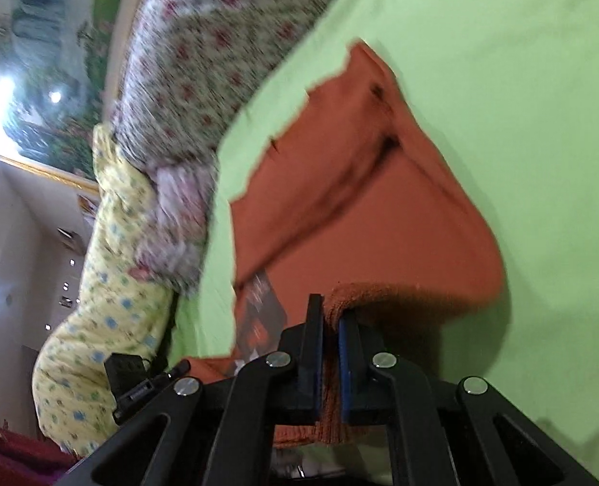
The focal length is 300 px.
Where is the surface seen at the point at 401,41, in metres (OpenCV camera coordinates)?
(0.122, -0.249, 0.284)

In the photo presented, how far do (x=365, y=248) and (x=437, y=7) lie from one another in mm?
296

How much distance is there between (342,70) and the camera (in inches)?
14.97

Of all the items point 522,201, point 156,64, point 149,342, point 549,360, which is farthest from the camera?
point 149,342

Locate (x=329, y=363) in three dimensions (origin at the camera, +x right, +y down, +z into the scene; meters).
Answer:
(0.011, 0.047, 0.107)

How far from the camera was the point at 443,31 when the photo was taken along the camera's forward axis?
0.734ft

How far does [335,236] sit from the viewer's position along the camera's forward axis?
32.3 cm

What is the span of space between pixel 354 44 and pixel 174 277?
0.762 meters

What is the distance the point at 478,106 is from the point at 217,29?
530mm

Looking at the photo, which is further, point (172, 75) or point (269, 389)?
point (172, 75)

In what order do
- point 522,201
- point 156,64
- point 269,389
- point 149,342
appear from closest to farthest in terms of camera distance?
point 269,389 < point 522,201 < point 156,64 < point 149,342

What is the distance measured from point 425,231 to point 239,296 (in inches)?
15.16

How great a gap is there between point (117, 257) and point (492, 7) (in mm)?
1004

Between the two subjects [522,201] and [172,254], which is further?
[172,254]

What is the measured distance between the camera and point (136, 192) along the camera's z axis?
849mm

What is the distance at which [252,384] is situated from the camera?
0.228 feet

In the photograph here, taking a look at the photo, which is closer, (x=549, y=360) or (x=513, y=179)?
(x=549, y=360)

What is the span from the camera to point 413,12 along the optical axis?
0.874ft

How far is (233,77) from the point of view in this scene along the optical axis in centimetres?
58.9

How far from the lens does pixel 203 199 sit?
0.818m

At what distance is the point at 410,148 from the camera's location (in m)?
0.236

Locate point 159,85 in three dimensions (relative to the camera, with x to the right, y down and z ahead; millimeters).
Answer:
(-352, -373, 585)

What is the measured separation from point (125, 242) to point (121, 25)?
0.694 meters
